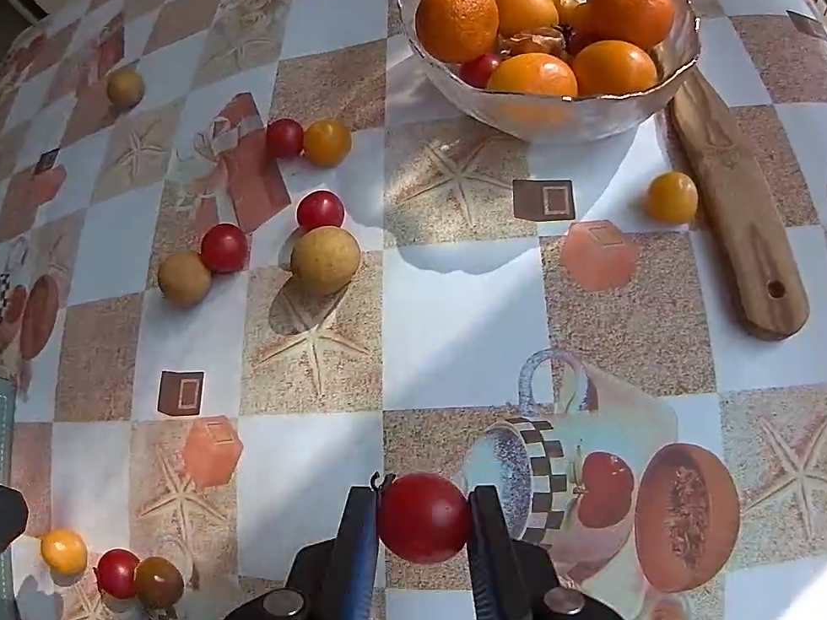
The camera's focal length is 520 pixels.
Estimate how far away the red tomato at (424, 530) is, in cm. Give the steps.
Real size: about 2.0 cm
Edge pixels: (424, 473), (424, 563)
Size in pixels = 563 - 473 = 90 px
Distance from the camera = focal length * real size / size in pixels = 520 * 2.0 / 90 = 11.6 cm
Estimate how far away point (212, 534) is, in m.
0.20
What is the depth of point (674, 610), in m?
0.15
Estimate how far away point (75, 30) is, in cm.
33.6
